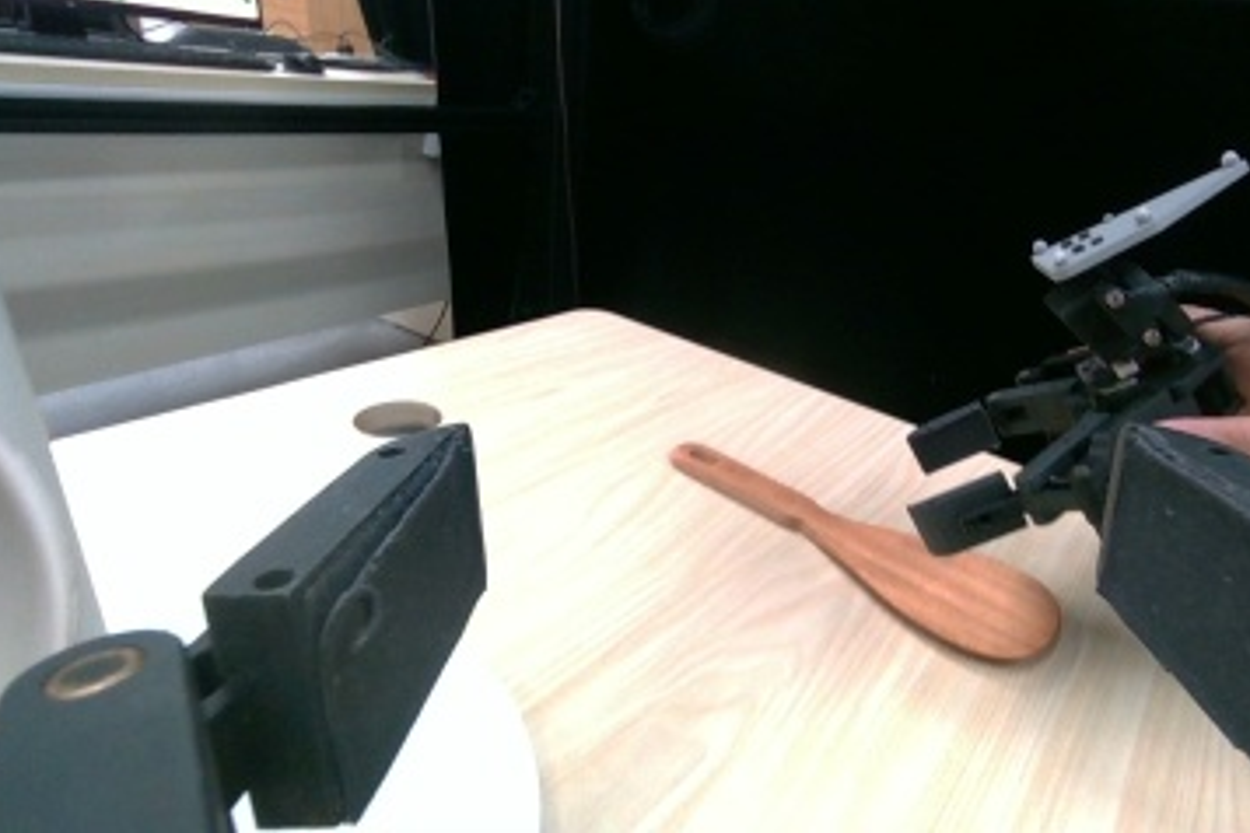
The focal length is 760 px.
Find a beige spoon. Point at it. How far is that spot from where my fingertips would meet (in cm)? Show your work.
Where the fingertips would meet: at (784, 463), depth ≈ 11.4 cm
Beige spoon: at (968, 596), depth ≈ 35.3 cm
Forward = object depth − fingertip depth = 35.3 − 11.4 = 23.9 cm
Right of the fingertips ≈ 10.6 cm
Down from the fingertips ≈ 7.8 cm
Distance = √(forward² + right² + down²) = √(23.9² + 10.6² + 7.8²) = 27.3 cm
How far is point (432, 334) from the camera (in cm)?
204.3
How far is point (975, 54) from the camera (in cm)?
106.1
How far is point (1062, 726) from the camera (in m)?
0.294
